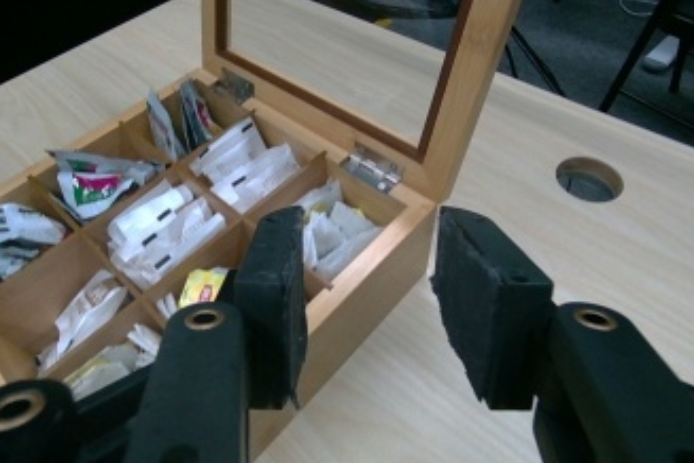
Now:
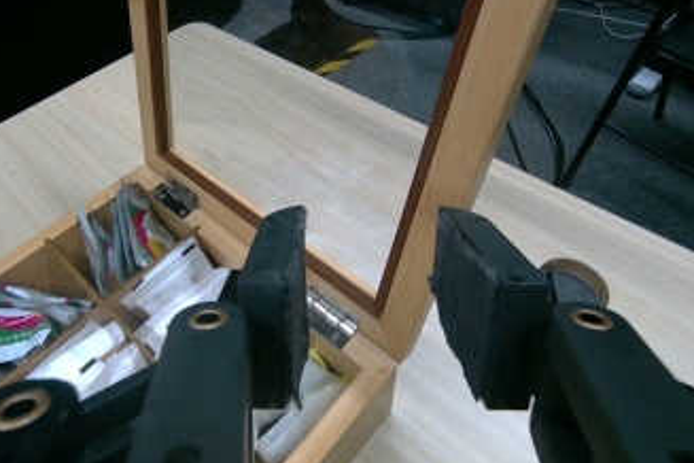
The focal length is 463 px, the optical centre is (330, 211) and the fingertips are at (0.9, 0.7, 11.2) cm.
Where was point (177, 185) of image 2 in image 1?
[233, 79]
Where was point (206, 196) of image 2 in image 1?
[262, 83]
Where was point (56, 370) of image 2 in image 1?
[136, 218]
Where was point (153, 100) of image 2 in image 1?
[216, 15]
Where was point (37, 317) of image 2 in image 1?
[117, 178]
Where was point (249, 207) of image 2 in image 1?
[302, 87]
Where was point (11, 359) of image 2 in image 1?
[94, 215]
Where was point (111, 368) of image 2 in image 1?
[183, 218]
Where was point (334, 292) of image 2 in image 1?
[381, 146]
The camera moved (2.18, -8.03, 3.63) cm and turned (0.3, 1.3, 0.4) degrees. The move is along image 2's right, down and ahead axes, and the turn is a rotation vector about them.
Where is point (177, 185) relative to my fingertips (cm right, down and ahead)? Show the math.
In image 1: (233, 79)
Lens distortion: small
Corrected for the turn = (233, 79) rotated by (-0.3, -1.3, -0.4) degrees = (221, 82)
Parallax in y = 82 − 185 = -103 px
Pixels from centre = 82 − 211 = -129 px
Depth = (focal length × move down − pixels from centre × move ahead) / parallax = (463 × (-8.03) − (-129) × 3.63) / (-103) = (-3717.89 − (-468.27)) / (-103) = -3249.62 / (-103) = 31.5 cm
Right of the camera = (x − centre x) × depth / focal length = (177 − 330) × 31.5 / 463 = -10.4 cm
Down from the camera = (y − centre y) × depth / focal length = (185 − 211) × 31.5 / 463 = -1.8 cm
Offset = (right, down, depth) − fingertips = (-10.4, -1.8, 31.5) − (0.9, 0.7, 11.2) = (-11.3, -2.5, 20.3) cm
Would the fingertips close on that exact spot? no
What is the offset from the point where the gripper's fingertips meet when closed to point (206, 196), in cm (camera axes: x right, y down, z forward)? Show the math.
In image 1: (262, 83)
Lens distortion: small
Corrected for the turn = (262, 83) rotated by (-0.3, -1.3, -0.4) degrees = (250, 86)
Parallax in y = 86 − 196 = -110 px
Pixels from centre = 86 − 211 = -125 px
Depth = (focal length × move down − pixels from centre × move ahead) / parallax = (463 × (-8.03) − (-125) × 3.63) / (-110) = (-3717.89 − (-453.75)) / (-110) = -3264.14 / (-110) = 29.7 cm
Right of the camera = (x − centre x) × depth / focal length = (206 − 330) × 29.7 / 463 = -8.0 cm
Down from the camera = (y − centre y) × depth / focal length = (196 − 211) × 29.7 / 463 = -1.0 cm
Offset = (right, down, depth) − fingertips = (-8.0, -1.0, 29.7) − (0.9, 0.7, 11.2) = (-8.9, -1.7, 18.5) cm
Would the fingertips close on that exact spot? no
